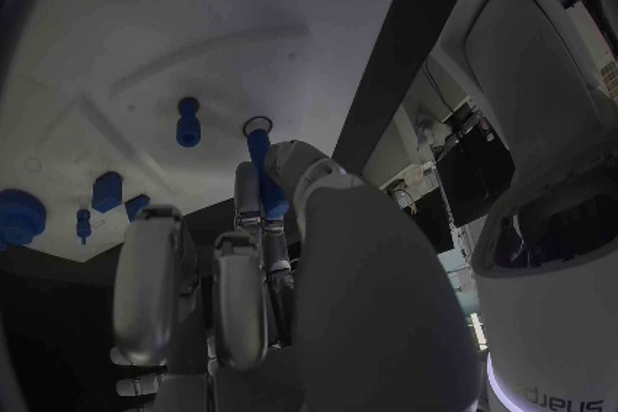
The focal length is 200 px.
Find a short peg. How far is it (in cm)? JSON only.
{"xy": [188, 123], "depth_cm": 8.4}
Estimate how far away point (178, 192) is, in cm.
15.9
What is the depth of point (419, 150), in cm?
103.3
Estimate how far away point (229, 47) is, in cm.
7.4
